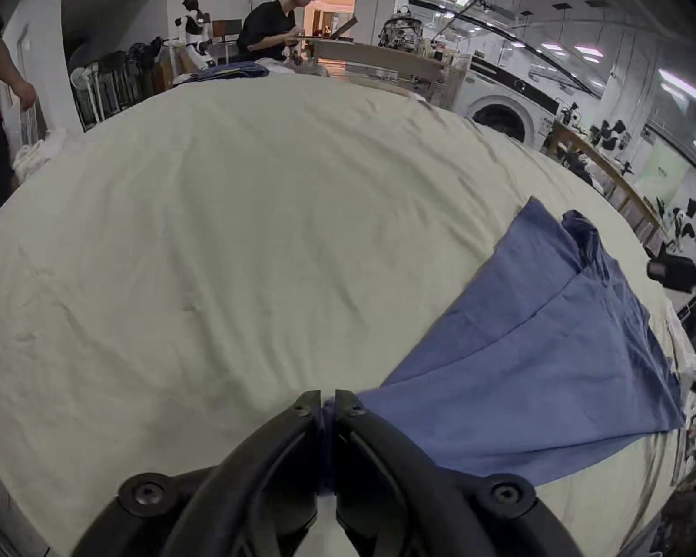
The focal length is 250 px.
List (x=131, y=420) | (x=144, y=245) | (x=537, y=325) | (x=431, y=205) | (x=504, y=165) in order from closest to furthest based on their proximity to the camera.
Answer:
(x=131, y=420) < (x=144, y=245) < (x=537, y=325) < (x=431, y=205) < (x=504, y=165)

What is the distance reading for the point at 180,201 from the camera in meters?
0.193

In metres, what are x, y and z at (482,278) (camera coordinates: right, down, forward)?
(0.126, -0.001, 0.211)

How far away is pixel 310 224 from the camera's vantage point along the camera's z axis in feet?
0.671

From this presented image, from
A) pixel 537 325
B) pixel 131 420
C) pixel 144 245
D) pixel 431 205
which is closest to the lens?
pixel 131 420

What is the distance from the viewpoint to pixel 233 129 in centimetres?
29.6

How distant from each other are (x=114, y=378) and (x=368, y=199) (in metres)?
0.263

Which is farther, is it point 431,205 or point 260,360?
point 431,205

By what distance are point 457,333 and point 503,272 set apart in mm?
97

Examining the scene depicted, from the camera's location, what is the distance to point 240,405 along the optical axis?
12.1 cm

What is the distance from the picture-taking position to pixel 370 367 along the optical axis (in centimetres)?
15.0

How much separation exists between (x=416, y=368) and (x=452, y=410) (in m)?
0.041

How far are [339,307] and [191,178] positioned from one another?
0.685ft

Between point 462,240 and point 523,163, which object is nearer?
point 462,240

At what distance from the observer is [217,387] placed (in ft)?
0.401

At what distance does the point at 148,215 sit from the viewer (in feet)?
0.580

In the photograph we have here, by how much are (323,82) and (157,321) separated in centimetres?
80.9

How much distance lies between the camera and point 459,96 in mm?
1029

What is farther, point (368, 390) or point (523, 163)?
point (523, 163)

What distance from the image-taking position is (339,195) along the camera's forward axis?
0.235m

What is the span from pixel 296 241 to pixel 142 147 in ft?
1.030

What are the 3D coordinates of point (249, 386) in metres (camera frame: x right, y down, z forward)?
(-0.057, 0.063, 0.128)

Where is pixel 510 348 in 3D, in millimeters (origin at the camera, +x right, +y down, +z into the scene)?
(142, 59, 180)
